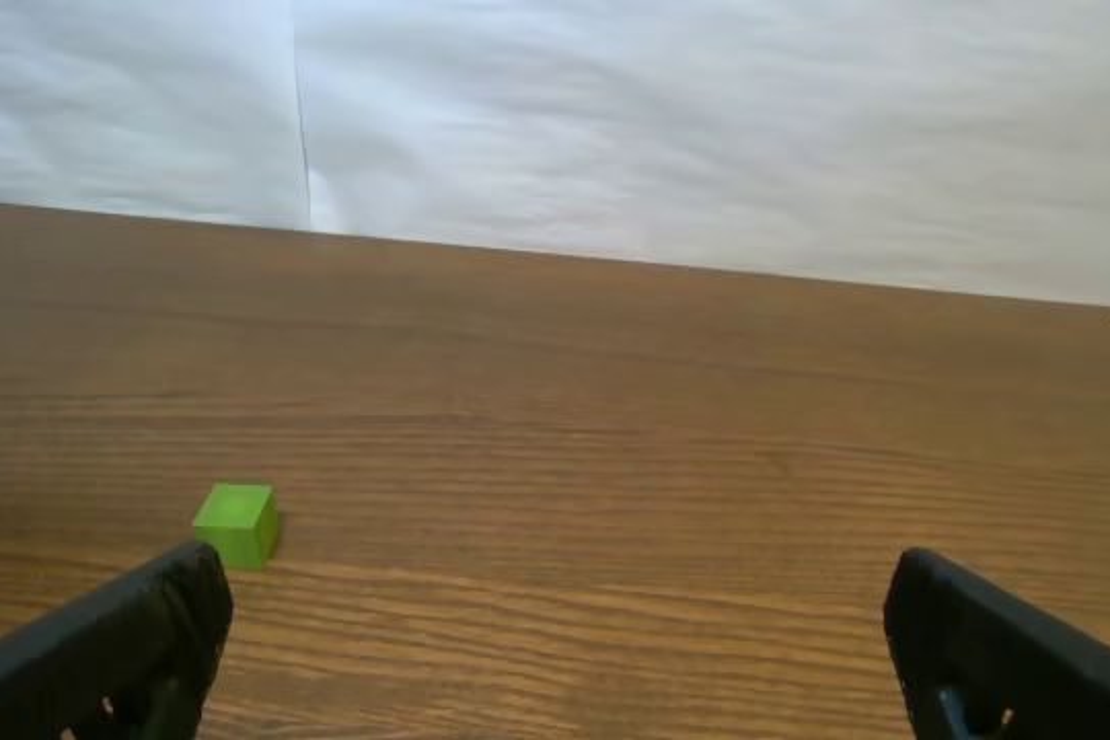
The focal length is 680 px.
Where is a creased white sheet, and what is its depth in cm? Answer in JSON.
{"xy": [93, 105], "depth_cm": 57.5}
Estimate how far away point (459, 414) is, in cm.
41.9
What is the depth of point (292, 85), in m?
0.562
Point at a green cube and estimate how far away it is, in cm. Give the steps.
Pixel: (235, 525)
Edges: (233, 565), (238, 485)
Size in the image = sqrt((238 - 233)^2 + (565 - 485)^2) = 80 px
Physical size ≈ 3.6 cm
Depth = focal length * physical size / size in the image = 680 * 3.6 / 80 = 30.6 cm
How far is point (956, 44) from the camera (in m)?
0.533
